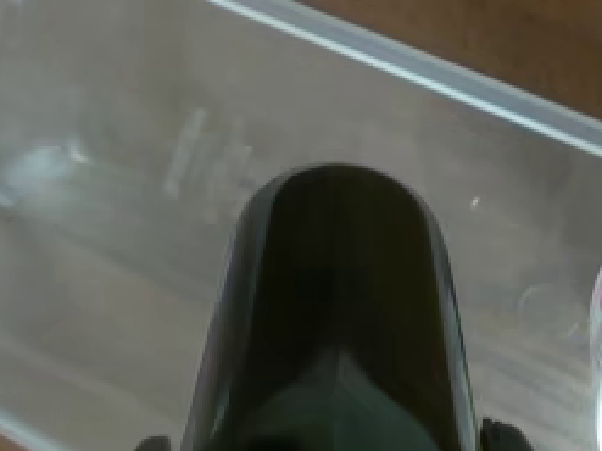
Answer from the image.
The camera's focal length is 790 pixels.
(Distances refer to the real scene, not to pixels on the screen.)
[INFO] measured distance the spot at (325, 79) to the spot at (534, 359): 12.2 centimeters.
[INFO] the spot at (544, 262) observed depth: 27.0 centimeters.
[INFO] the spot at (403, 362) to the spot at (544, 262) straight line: 19.5 centimeters.
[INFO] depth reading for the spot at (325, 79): 27.4 centimeters.
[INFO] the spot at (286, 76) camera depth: 27.7 centimeters.
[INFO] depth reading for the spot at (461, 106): 26.5 centimeters.
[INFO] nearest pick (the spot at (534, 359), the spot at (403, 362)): The spot at (403, 362).
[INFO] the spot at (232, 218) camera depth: 29.3 centimeters.
